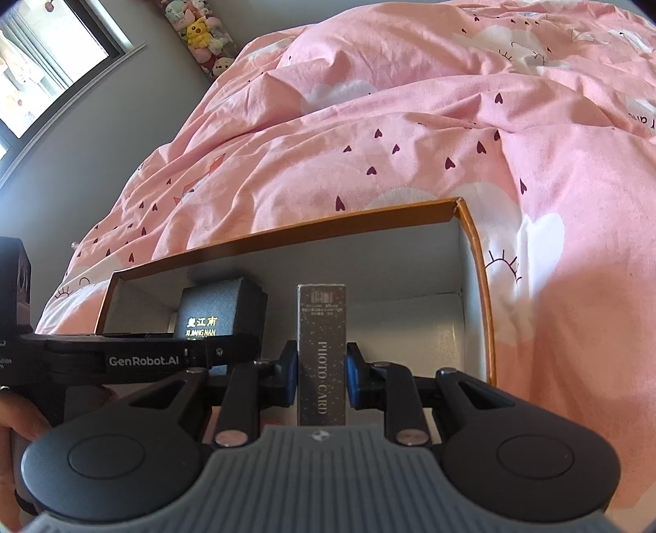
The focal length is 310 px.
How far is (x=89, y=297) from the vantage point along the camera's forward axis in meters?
0.34

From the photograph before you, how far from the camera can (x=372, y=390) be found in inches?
3.48

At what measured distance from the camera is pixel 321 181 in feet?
1.01

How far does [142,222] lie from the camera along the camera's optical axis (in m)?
0.46

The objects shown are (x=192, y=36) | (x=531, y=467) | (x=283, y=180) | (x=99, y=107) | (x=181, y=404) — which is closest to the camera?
(x=531, y=467)

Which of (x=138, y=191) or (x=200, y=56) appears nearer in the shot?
(x=138, y=191)

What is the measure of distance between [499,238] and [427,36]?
359 mm

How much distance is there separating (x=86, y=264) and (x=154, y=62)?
63.74 inches

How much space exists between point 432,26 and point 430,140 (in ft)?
0.99

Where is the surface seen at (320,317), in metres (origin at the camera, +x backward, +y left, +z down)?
(-0.124, 0.003, 0.017)

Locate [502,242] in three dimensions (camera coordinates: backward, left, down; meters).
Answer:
(-0.245, -0.159, -0.030)

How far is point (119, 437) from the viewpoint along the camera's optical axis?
0.05 metres

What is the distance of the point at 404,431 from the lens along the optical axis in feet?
0.20

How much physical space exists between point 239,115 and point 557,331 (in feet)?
1.89

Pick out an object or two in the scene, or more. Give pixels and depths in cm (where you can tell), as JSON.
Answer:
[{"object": "window", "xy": [44, 66]}, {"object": "black box", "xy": [217, 311], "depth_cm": 21.8}]

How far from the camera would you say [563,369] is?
145mm

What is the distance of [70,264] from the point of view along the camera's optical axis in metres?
0.45

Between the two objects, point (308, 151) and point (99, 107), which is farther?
point (99, 107)
